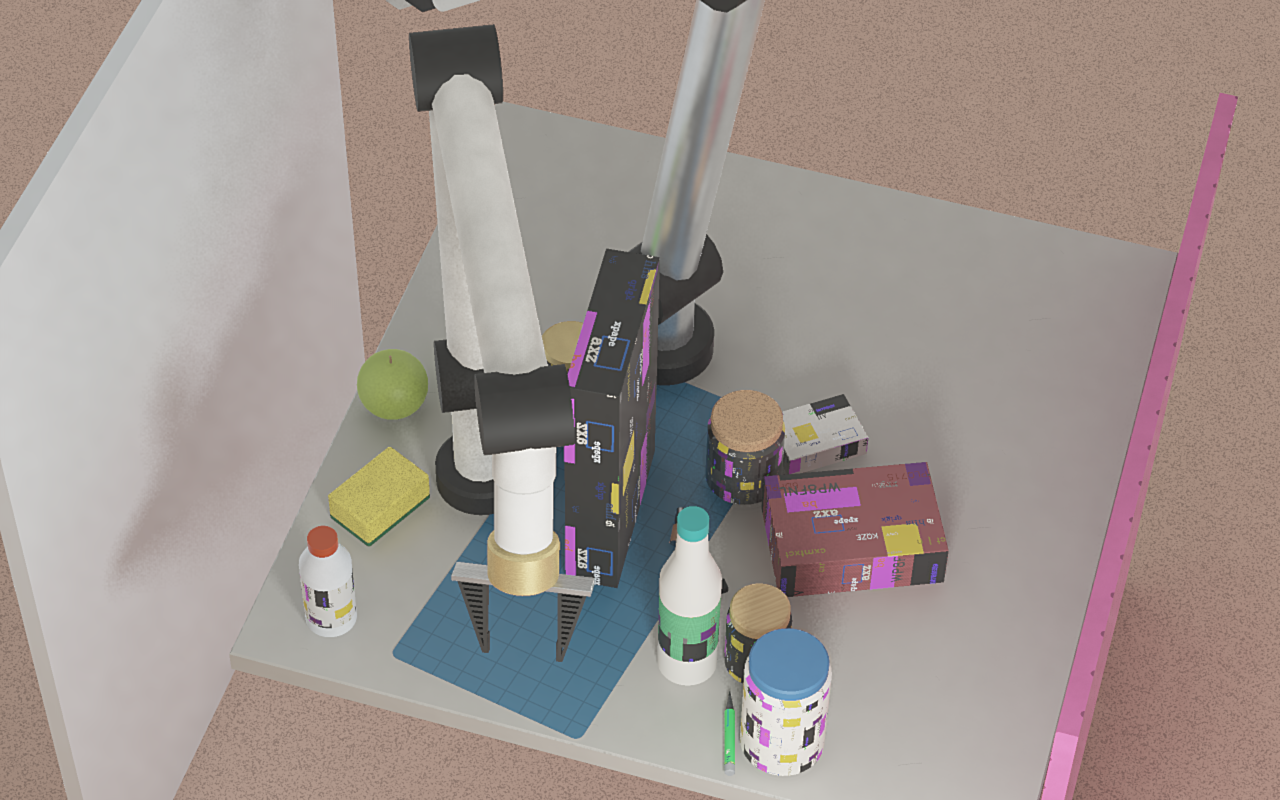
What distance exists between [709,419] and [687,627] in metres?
0.277

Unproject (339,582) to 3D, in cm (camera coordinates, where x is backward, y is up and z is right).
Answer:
(-290.0, -18.0, -29.6)

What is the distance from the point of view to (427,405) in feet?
10.367

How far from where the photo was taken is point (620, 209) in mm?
3352

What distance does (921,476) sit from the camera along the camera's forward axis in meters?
3.035

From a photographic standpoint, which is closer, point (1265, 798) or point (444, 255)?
point (444, 255)

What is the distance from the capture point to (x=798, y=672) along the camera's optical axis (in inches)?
109.02

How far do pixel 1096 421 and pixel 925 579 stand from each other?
296 mm

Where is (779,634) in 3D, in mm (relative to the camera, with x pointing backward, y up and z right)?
(-2797, -223, 132)

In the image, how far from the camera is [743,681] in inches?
115.01

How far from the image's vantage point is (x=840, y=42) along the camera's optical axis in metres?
4.441

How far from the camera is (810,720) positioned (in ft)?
9.164

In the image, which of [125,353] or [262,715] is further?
[262,715]

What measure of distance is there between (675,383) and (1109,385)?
471 mm

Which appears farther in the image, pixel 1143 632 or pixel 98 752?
pixel 1143 632

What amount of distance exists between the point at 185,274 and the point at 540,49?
4.447 feet

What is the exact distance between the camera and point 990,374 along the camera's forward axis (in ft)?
10.493
